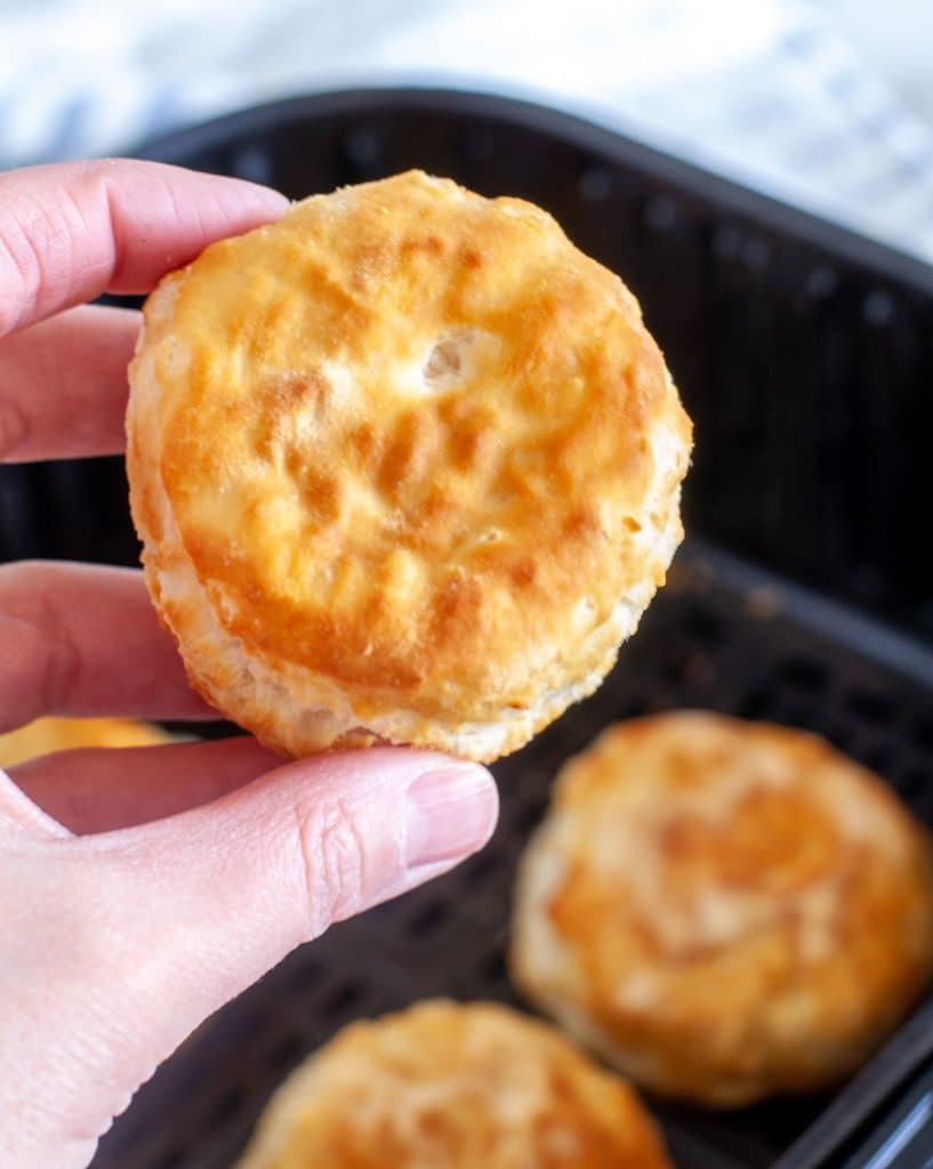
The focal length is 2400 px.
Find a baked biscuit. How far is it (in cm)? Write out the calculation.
Location: (403, 472)
Endpoints: (389, 182), (412, 742)
Size in the image = √((412 − 389)² + (742 − 182)²) = 560 px
Real size ≈ 7.5 cm
Distance = focal length × real size ÷ size in the image = 2400 × 7.5 ÷ 560 = 32.1 cm
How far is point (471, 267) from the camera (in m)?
0.329
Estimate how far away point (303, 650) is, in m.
0.311
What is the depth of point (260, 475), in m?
0.317
